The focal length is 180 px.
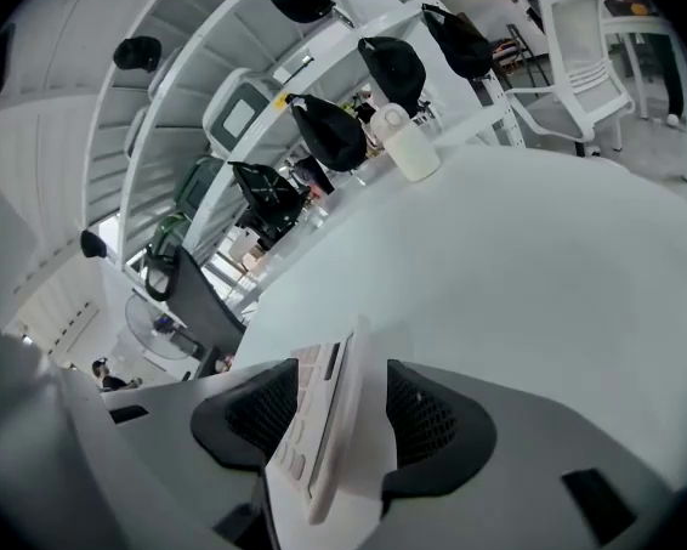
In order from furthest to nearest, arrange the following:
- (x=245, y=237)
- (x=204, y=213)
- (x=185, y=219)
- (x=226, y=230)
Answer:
(x=245, y=237) → (x=226, y=230) → (x=185, y=219) → (x=204, y=213)

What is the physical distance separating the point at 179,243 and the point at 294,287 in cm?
85.0

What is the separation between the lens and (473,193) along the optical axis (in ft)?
0.570

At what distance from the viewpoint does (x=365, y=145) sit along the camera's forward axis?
0.465 m

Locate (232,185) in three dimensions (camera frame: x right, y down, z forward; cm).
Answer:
(-41.3, -33.7, 57.8)

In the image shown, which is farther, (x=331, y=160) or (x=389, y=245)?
(x=331, y=160)

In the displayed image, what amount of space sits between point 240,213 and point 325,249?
1.064 meters

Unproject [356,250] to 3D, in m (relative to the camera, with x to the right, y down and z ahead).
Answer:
(0.021, -0.039, 0.291)

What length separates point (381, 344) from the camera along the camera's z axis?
0.141 metres

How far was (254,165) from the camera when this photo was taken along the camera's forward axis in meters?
0.480

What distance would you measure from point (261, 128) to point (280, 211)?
26.9cm

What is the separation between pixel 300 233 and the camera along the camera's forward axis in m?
0.881

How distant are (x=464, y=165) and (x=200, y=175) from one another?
92.2cm

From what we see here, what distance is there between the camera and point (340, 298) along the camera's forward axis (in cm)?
23.3

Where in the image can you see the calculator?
[322, 431]

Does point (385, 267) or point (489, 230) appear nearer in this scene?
point (489, 230)

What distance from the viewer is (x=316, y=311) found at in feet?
0.839

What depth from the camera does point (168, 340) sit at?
2.007 m
